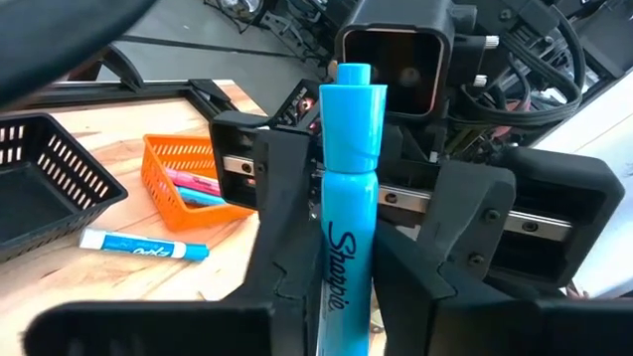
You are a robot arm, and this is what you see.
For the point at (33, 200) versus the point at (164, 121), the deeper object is the point at (164, 121).
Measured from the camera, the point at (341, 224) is 0.086 meters away.
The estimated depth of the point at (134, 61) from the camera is 2.099 meters.
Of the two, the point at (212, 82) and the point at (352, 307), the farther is the point at (212, 82).
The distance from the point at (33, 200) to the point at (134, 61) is 2.179 meters.
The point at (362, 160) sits 0.084 meters from the camera.
